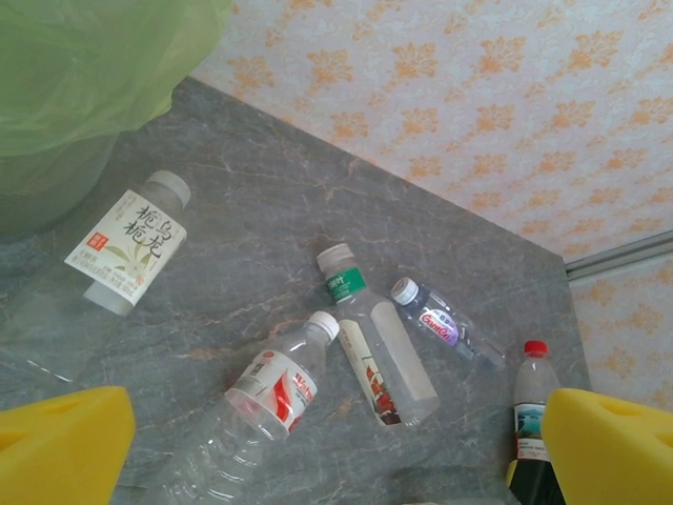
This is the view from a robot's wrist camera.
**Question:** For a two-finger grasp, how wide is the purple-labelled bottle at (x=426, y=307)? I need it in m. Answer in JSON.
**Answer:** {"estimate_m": 0.043}

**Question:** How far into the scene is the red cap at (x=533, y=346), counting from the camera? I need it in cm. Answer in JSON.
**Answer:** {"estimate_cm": 63.0}

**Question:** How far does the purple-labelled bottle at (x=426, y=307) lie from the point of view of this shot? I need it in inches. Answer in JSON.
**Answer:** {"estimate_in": 19.7}

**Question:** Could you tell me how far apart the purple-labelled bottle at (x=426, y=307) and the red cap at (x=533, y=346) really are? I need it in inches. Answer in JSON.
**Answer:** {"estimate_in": 9.7}

